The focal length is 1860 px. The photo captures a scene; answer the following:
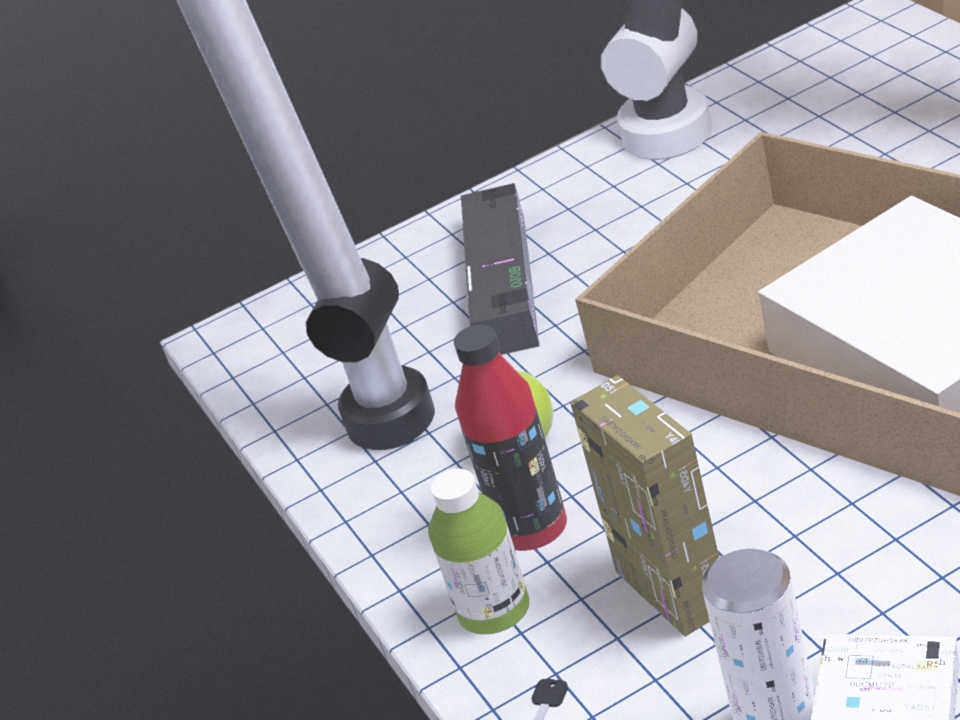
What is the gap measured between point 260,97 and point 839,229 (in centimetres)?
53.7

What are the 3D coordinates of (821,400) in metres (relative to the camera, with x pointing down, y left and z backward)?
(0.029, -0.247, -1.347)

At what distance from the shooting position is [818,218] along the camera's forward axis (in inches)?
63.49

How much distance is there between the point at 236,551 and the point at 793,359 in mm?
1654

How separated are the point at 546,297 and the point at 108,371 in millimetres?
1978

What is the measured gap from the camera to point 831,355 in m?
1.401

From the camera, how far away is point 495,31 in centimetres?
417.1

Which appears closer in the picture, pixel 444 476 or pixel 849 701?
pixel 849 701

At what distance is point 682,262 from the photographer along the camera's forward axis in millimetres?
1566

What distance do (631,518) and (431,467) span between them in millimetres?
272

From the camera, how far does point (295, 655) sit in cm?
273.3

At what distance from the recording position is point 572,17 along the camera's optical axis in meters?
4.136

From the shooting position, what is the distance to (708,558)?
1.241m

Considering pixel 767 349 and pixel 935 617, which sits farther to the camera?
pixel 767 349

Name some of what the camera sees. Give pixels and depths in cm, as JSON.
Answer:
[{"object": "bottle", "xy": [507, 441], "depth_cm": 130.9}]

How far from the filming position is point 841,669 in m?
1.174

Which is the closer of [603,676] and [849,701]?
[849,701]

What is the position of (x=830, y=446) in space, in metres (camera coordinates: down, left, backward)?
(0.064, -0.258, -1.372)
